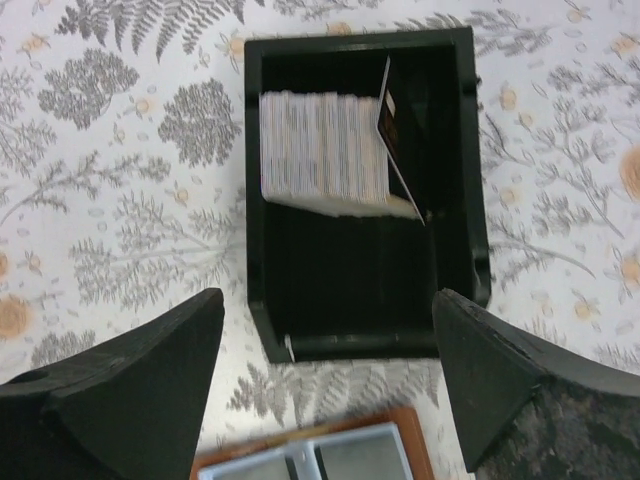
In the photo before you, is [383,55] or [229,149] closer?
[383,55]

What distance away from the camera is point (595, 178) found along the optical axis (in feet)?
0.94

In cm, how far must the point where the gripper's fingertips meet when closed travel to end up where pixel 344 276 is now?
14.3

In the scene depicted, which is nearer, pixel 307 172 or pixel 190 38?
pixel 307 172

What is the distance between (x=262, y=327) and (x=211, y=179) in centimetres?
12.4

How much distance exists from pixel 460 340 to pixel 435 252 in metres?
0.17

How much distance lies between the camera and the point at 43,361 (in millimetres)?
305

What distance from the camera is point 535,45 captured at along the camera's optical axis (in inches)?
11.64

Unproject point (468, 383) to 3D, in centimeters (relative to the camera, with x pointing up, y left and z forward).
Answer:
(-3.8, -3.9, 11.2)

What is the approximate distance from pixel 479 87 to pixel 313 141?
148mm

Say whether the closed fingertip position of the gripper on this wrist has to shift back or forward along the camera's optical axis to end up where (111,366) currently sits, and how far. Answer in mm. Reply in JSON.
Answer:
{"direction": "back", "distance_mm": 69}

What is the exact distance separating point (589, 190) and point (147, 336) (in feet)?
0.97

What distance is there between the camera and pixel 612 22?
0.29 m

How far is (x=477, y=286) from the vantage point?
21.1cm

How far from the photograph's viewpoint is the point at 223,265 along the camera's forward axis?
300 millimetres

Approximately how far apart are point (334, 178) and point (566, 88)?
0.632ft

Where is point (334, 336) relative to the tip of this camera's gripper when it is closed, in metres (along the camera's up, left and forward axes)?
(-0.035, -0.006, 0.098)

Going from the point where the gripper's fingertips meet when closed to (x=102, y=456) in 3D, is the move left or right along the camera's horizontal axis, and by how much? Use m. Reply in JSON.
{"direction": "left", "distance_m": 0.039}

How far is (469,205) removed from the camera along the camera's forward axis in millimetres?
214

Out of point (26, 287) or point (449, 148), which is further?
point (26, 287)

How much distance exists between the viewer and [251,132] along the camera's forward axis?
0.22 meters

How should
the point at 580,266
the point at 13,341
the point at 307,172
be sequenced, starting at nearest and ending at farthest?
the point at 307,172 < the point at 580,266 < the point at 13,341

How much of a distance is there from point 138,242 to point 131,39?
0.15 meters

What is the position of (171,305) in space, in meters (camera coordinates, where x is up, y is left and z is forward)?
(-0.045, 0.103, 0.301)

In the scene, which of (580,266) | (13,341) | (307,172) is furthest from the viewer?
(13,341)

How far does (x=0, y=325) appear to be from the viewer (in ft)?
1.01

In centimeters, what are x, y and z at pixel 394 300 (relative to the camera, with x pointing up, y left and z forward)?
(-4.0, -5.0, 28.7)
